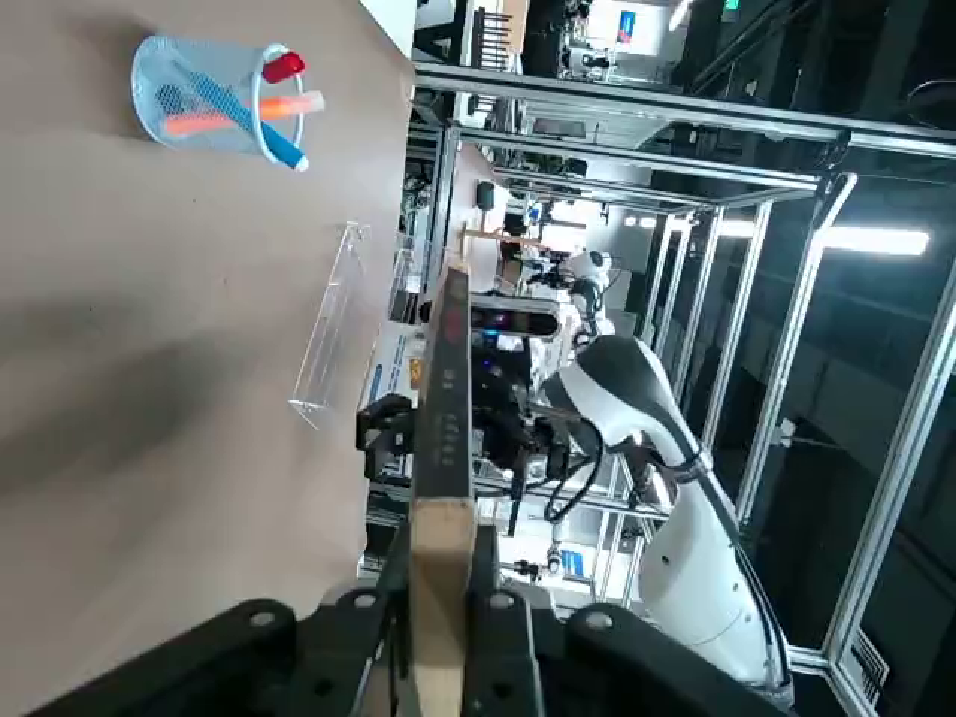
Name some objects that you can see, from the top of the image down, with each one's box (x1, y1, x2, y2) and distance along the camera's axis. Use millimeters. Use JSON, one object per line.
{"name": "blue mesh pen holder", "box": [131, 36, 308, 170], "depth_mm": 448}
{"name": "red marker", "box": [263, 51, 305, 84], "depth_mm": 414}
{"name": "blue marker", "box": [176, 63, 309, 172], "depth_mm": 440}
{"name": "orange marker", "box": [164, 91, 324, 137], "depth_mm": 465}
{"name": "clear acrylic tray", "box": [288, 223, 415, 430], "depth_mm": 932}

